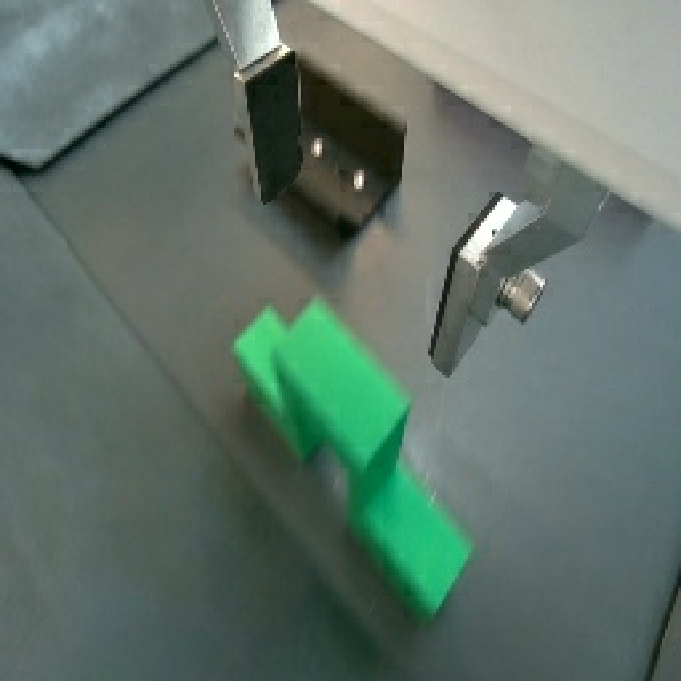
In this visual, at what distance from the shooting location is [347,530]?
0.259 m

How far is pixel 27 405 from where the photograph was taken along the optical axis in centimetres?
22.0

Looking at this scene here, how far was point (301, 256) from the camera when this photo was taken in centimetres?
34.9

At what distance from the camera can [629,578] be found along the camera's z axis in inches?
9.55

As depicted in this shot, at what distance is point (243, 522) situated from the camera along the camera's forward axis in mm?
238

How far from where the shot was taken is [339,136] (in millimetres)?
389

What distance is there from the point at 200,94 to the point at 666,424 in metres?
0.469

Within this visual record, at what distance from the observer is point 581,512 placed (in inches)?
10.17

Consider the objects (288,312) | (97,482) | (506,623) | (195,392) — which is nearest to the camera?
(97,482)

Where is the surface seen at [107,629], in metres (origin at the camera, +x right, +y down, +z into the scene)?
(-0.091, 0.087, 0.166)

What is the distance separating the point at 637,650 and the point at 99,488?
0.971ft

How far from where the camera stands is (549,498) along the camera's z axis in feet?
0.862

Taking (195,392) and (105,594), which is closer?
(105,594)

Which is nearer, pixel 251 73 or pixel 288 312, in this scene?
pixel 251 73

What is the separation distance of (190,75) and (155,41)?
0.138 feet

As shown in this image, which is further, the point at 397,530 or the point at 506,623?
the point at 506,623

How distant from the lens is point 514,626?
0.771 feet

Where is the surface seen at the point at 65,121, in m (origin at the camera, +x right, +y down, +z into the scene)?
(-0.265, -0.163, 0.407)

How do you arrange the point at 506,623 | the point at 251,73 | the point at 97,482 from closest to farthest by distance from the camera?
the point at 251,73 → the point at 97,482 → the point at 506,623

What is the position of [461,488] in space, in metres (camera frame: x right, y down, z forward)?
(0.083, 0.072, 0.267)

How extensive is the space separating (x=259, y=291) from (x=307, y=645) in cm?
20.0

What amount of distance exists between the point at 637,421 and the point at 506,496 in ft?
0.340

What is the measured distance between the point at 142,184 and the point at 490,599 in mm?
383
